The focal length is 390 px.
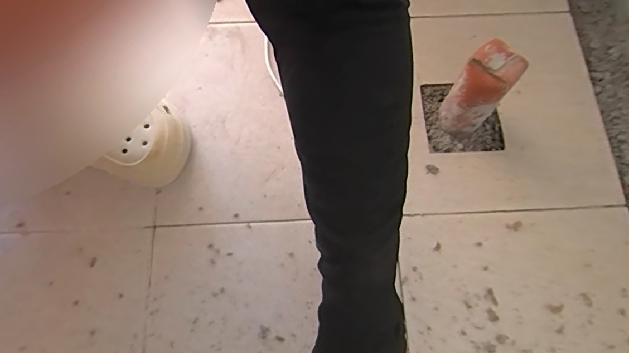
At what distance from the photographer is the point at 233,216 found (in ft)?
1.600

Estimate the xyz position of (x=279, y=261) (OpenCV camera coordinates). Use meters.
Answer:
(-0.043, 0.103, 0.474)

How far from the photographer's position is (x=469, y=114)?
0.475 metres

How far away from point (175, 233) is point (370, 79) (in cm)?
34.1

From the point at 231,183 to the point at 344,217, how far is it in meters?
0.266

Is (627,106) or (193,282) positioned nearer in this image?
(193,282)

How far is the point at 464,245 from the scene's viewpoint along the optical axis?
0.480m

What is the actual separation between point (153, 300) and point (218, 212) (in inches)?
4.98

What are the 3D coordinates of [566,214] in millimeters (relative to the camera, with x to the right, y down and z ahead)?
(313, 47, 484)

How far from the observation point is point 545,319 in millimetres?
451

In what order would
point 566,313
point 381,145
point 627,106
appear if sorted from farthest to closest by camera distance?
point 627,106
point 566,313
point 381,145

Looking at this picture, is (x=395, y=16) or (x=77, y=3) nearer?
(x=395, y=16)

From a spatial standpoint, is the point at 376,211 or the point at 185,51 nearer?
the point at 376,211

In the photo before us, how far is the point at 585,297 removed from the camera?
0.455 metres

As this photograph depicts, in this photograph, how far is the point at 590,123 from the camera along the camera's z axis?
0.527m

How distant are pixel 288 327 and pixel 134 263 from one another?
20.1 cm

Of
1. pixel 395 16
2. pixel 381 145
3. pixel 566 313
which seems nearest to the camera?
pixel 395 16

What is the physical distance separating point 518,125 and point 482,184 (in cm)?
9.8

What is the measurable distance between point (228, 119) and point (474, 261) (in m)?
0.364

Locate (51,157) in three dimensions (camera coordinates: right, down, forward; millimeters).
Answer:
(-358, -26, 531)

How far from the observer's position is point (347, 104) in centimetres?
25.2

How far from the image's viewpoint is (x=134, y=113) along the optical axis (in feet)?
1.728

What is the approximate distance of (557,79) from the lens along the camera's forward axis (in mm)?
534
